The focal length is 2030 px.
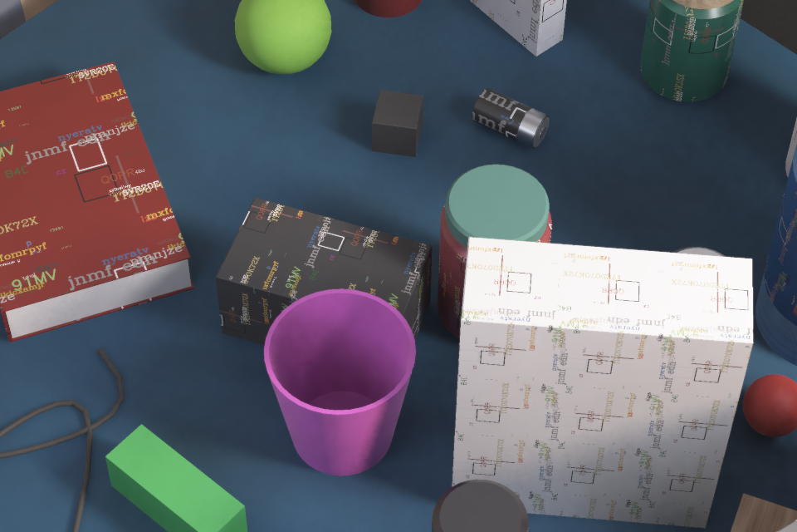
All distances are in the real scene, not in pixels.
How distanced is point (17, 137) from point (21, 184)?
0.140 ft

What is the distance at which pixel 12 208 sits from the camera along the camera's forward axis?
136.4 cm

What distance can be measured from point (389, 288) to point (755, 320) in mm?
254

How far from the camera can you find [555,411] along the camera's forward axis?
1.17 meters

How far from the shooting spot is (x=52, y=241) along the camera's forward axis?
1348mm

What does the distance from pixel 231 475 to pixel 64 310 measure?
0.540ft

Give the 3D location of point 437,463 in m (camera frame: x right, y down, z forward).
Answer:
(0.025, 0.125, 1.288)

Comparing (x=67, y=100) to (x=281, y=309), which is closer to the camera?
(x=281, y=309)

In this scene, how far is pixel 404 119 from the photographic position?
141.8cm

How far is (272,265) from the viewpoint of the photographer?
4.267 feet

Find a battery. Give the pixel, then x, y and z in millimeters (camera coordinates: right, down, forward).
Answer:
[510, 118], at (79, -104, 1431)

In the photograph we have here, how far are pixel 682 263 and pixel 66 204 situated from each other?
0.45 metres

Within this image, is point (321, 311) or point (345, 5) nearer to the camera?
point (321, 311)

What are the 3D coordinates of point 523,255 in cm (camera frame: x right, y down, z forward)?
(7.0, -0.6, 113.2)

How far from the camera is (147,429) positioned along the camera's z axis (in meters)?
1.26

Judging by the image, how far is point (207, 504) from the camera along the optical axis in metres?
1.23

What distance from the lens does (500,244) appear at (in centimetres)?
113.6

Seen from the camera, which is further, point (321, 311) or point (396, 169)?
point (396, 169)

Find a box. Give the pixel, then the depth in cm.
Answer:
(600, 376), 113.8 cm
